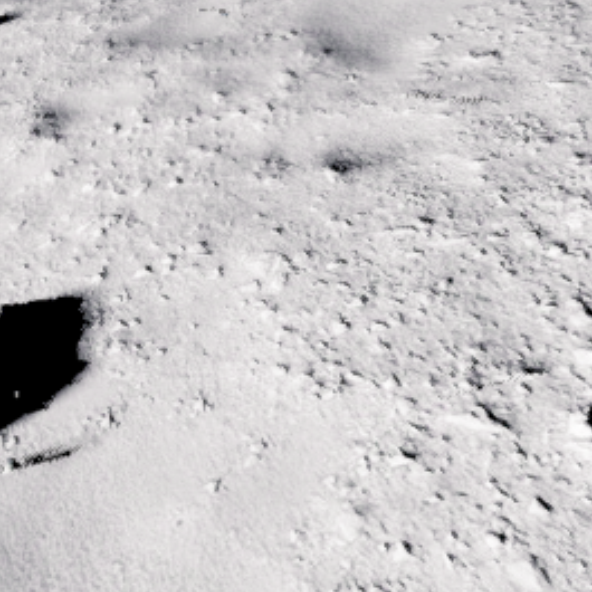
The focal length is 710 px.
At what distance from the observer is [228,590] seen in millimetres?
2093

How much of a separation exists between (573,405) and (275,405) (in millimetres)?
990

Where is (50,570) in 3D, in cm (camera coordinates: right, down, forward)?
(-83, 92, 225)

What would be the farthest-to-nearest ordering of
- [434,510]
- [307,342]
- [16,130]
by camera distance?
[16,130] > [307,342] > [434,510]

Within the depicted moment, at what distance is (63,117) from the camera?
4.92 m

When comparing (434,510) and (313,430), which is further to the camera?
(313,430)

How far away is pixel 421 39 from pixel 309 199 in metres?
1.64

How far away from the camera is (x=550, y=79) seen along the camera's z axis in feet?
12.8

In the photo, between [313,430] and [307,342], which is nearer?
[313,430]

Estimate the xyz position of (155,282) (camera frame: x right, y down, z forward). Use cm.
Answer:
(-67, -5, 332)

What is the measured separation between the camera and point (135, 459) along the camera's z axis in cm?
255

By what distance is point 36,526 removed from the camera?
2.40 m

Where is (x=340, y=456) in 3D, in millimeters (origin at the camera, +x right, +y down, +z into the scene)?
(140, 548, 2388)

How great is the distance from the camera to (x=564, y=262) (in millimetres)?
2875

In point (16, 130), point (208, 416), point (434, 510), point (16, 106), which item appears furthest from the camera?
point (16, 106)

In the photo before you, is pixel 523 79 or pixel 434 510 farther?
pixel 523 79

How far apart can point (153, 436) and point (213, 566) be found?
2.03 feet

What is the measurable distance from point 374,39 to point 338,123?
1.00 meters

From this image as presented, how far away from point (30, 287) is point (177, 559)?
184 centimetres

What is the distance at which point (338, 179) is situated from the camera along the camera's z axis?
12.0 feet

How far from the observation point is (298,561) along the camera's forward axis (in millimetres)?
2126

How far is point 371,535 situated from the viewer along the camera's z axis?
215cm

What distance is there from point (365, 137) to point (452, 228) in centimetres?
96
